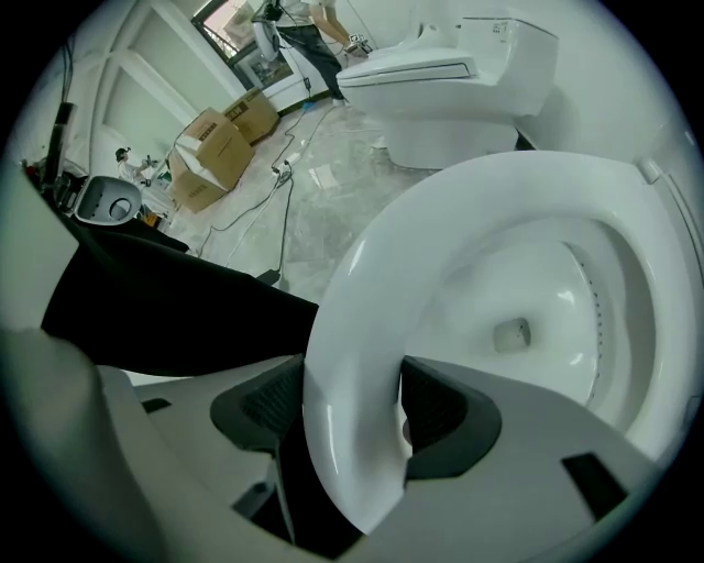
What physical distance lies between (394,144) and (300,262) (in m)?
0.616

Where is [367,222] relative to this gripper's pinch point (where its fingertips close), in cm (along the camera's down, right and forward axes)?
(-26.2, 5.8, 49.7)

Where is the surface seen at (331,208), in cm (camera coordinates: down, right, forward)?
(-30.1, -9.7, 67.8)

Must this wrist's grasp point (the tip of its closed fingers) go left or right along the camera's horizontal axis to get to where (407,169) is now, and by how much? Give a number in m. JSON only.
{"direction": "right", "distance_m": 0.239}

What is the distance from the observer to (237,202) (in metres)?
0.978

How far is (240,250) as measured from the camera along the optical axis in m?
0.796

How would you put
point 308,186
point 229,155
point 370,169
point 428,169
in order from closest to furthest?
1. point 428,169
2. point 370,169
3. point 308,186
4. point 229,155

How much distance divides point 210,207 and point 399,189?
1.596 meters

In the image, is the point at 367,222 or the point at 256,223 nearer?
the point at 367,222

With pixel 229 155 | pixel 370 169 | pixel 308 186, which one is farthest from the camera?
pixel 229 155

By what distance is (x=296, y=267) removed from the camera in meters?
0.638

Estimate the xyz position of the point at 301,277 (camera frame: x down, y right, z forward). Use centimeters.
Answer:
(-0.2, -19.9, 61.6)

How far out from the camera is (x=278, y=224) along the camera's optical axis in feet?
2.456

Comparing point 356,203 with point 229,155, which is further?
point 229,155

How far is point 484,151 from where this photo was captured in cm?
44.6

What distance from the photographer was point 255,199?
89.9 cm

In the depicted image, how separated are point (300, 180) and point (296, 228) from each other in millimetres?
326

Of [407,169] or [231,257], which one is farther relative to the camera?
[231,257]

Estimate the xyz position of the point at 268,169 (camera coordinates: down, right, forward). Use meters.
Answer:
(-0.768, -0.603, 0.975)

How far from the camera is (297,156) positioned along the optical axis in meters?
0.889

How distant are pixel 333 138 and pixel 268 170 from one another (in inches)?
19.63

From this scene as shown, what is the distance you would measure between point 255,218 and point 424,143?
90.5 centimetres

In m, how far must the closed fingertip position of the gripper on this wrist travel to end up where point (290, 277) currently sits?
0.582

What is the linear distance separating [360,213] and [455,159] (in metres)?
0.453

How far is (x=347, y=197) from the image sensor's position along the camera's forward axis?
67.2cm

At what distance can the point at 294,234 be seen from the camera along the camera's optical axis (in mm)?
695
